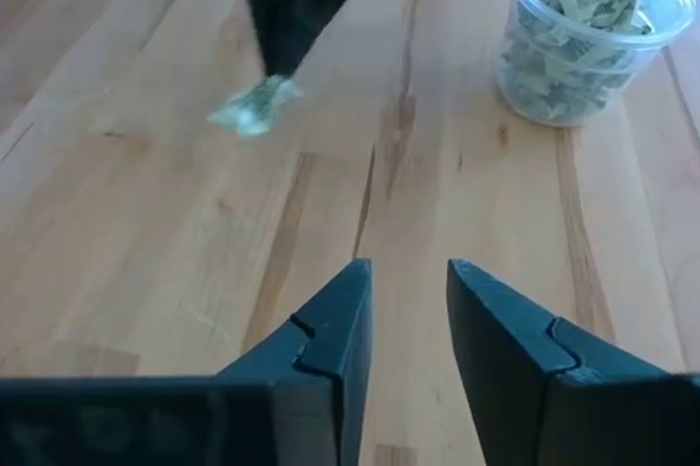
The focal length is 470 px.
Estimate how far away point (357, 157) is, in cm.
29.0
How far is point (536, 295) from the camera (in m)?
0.247
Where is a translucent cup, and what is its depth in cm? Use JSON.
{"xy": [568, 65], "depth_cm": 27.0}
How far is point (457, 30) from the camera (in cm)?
37.1
